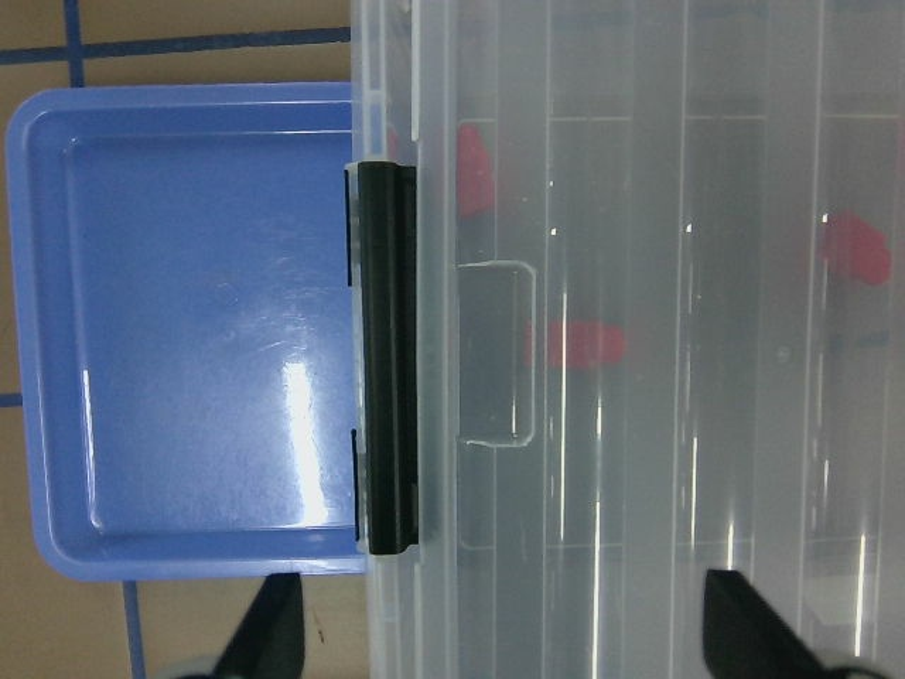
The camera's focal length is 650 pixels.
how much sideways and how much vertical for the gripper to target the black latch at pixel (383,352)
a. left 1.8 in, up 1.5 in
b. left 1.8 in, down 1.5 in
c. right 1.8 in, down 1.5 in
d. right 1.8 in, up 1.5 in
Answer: a. left 1.8 in, up 1.5 in
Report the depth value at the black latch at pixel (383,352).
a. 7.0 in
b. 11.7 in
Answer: b. 11.7 in
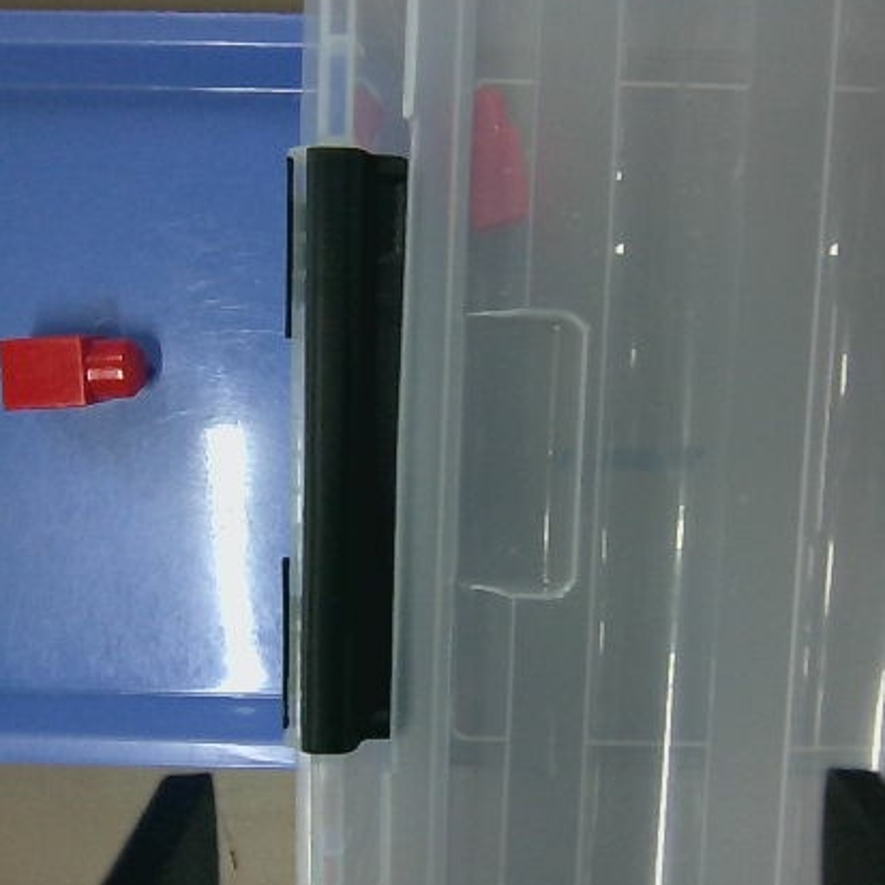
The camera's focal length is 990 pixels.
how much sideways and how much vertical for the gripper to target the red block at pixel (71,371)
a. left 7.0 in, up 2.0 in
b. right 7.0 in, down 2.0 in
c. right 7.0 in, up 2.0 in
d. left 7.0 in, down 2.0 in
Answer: a. left 7.0 in, up 2.0 in
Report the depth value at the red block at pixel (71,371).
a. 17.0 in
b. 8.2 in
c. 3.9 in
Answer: a. 17.0 in
